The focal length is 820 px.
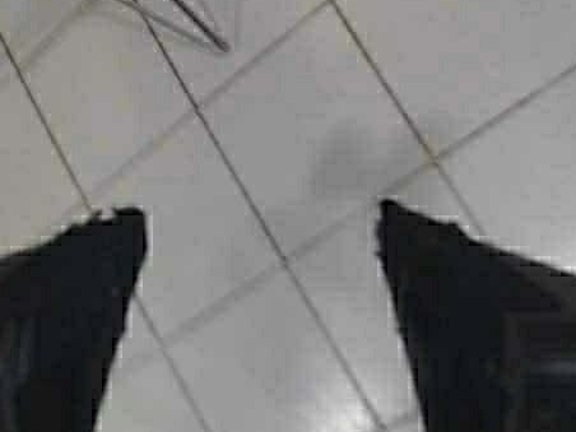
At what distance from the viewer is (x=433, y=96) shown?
1.14 meters

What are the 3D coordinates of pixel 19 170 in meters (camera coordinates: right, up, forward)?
(-0.489, 0.084, 1.489)

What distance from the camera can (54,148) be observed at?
4.754ft

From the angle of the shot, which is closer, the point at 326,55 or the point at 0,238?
the point at 326,55

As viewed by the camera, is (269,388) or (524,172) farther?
(269,388)

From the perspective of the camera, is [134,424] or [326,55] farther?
[134,424]

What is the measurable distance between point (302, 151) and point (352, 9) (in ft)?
0.73

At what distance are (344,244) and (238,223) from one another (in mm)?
182

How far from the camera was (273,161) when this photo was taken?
126.2 cm

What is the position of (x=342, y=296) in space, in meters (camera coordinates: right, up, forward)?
(0.081, -0.120, 1.232)

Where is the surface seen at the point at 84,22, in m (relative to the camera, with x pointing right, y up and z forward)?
(-0.349, 0.333, 1.392)

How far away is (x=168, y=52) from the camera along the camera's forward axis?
4.347ft

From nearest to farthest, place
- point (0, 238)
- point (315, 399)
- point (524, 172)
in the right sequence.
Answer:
point (524, 172) → point (315, 399) → point (0, 238)

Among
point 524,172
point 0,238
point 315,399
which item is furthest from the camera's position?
point 0,238

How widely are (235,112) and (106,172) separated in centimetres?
27.3

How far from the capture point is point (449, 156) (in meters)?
1.14

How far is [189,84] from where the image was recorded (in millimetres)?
1315

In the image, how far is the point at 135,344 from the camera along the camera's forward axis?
55.68 inches

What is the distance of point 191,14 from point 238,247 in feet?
1.22

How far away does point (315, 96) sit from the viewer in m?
1.22

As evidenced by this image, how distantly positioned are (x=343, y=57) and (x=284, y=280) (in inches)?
13.89

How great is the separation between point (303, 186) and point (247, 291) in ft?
0.64

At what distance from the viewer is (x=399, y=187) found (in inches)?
46.36
